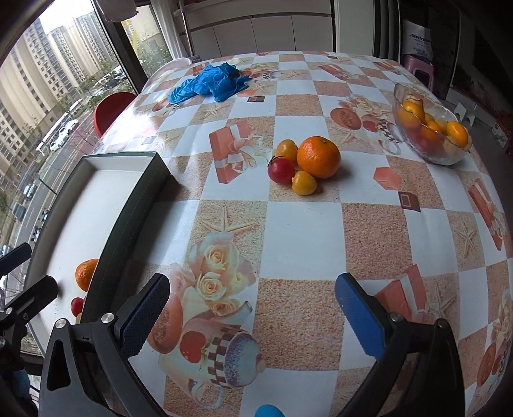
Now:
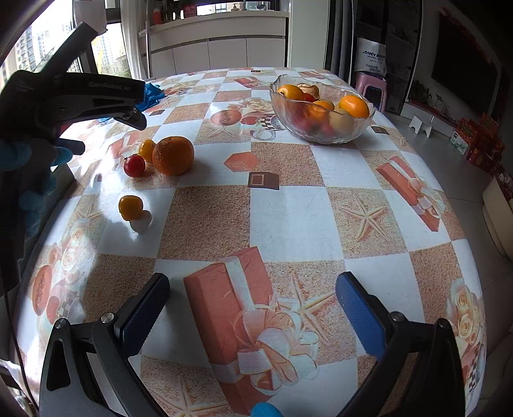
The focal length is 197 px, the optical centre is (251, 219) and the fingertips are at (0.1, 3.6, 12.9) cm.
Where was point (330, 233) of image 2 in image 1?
[451, 251]
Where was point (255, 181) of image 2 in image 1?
[404, 201]
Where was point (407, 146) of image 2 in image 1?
[482, 166]
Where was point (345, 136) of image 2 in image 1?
[450, 158]
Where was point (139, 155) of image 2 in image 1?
[285, 157]
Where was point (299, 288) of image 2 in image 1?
[439, 294]
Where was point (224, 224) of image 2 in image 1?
[394, 245]
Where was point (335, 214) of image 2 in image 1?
[452, 235]
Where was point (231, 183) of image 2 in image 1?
[389, 203]
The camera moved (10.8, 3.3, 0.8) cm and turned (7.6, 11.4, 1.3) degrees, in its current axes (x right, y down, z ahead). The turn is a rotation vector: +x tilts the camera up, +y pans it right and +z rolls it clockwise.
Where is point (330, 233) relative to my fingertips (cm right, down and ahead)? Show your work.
In image 1: (451, 251)
Lens distortion: too large to triangulate
Depth ≈ 13.1 cm
Right of the camera ≈ 5.6 cm
Down from the camera ≈ 1.0 cm
From the fingertips = (right, down, depth) - fingertips = (5.6, 1.0, 13.1) - (0.1, 3.6, 12.9) = (5.5, -2.6, 0.2) cm
Would closing now pinch that exact spot? no
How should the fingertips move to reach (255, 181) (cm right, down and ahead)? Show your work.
In image 1: (404, 201)
Lens distortion: too large to triangulate
Depth ≈ 16.1 cm
Right of the camera = (x - centre x) * depth / focal length = (255 - 251) * 16.1 / 197 = 0.3 cm
Down from the camera = (y - centre y) * depth / focal length = (181 - 219) * 16.1 / 197 = -3.1 cm
From the fingertips = (right, down, depth) - fingertips = (0.3, -3.1, 16.1) - (0.1, 3.6, 12.9) = (0.2, -6.7, 3.2) cm
Would closing now pinch that exact spot? no
